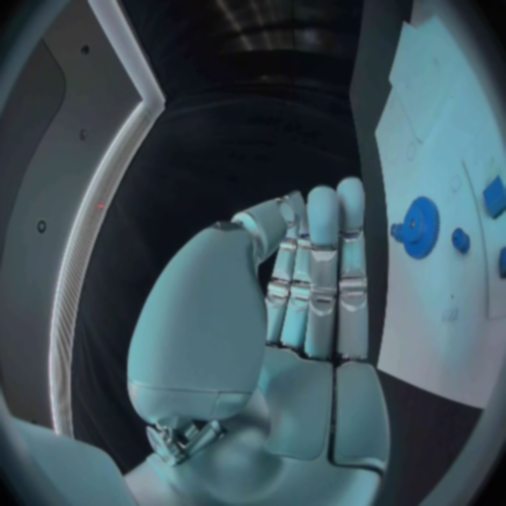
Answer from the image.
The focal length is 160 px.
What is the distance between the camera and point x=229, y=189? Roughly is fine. 758 millimetres
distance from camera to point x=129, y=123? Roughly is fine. 986 millimetres
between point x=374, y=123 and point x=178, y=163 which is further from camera Point x=178, y=163
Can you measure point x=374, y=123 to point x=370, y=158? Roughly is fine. 74 millimetres
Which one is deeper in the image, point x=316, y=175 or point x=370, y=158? Point x=316, y=175
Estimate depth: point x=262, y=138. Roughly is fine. 822 millimetres
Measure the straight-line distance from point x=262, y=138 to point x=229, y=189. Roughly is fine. 332 millimetres
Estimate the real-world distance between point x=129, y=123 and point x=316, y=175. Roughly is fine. 1624 millimetres
